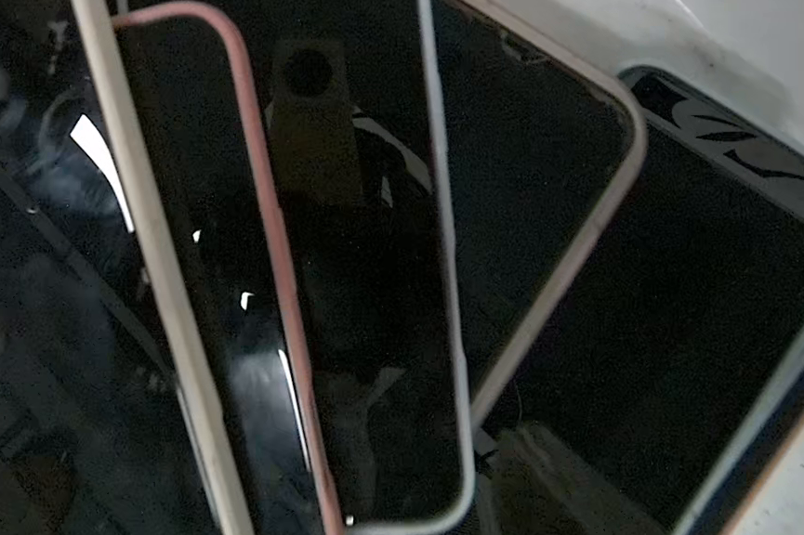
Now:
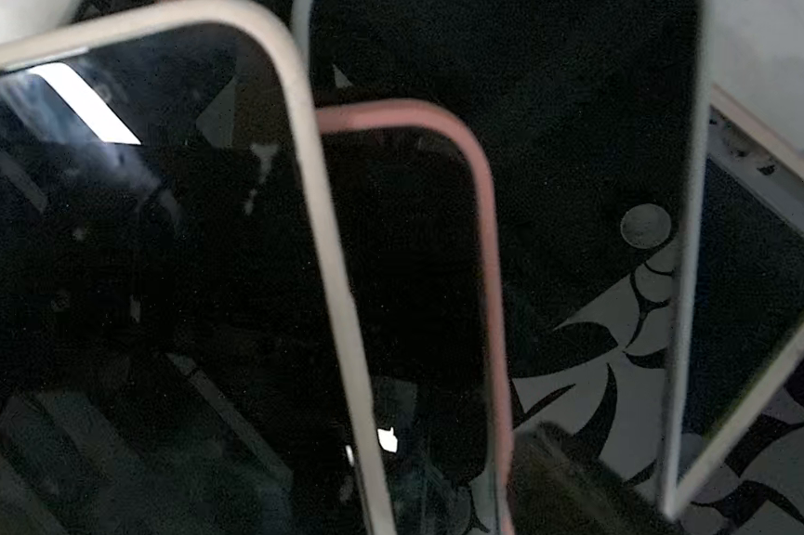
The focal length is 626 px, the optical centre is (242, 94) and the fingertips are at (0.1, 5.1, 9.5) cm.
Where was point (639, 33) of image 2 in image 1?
out of view
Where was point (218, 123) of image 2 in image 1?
[27, 11]
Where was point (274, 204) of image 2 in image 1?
[70, 66]
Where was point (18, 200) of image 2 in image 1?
out of view
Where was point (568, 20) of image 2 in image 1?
out of view
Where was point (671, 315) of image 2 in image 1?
[430, 160]
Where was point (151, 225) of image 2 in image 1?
out of view
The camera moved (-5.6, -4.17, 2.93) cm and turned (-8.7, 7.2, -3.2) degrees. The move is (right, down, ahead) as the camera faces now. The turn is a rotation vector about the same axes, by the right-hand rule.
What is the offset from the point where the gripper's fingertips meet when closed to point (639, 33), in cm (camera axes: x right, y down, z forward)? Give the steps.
In image 1: out of view, so can't triangulate
Depth by eye: about 11.6 cm
Right of the camera = (x - centre x) * depth / focal length = (639 - 242) * 11.6 / 626 = 7.4 cm
Down from the camera = (y - centre y) * depth / focal length = (33 - 94) * 11.6 / 626 = -1.1 cm
From the fingertips = (right, down, depth) - fingertips = (7.4, -1.1, 11.6) - (0.1, 5.1, 9.5) = (7.3, -6.2, 2.1) cm
Would the fingertips close on that exact spot? no
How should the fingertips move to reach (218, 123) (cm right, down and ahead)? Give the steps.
In image 1: (27, 11)
Lens distortion: small
Corrected for the turn = (27, 11) rotated by (8.7, -7.2, 3.2) degrees = (-67, -111)
Shift in x = -67 - 218 = -285 px
Pixels from centre = -67 - 242 = -309 px
Depth = (focal length * move right - pixels from centre * move ahead) / shift = (626 * (-5.6) - (-309) * 2.93) / (-285) = (-3505.6 - (-905.37)) / (-285) = -2600.23 / (-285) = 9.1 cm
Right of the camera = (x - centre x) * depth / focal length = (218 - 242) * 9.1 / 626 = -0.3 cm
Down from the camera = (y - centre y) * depth / focal length = (123 - 94) * 9.1 / 626 = 0.4 cm
From the fingertips = (right, down, depth) - fingertips = (-0.3, 0.4, 9.1) - (0.1, 5.1, 9.5) = (-0.4, -4.7, -0.4) cm
Would the fingertips close on that exact spot? no
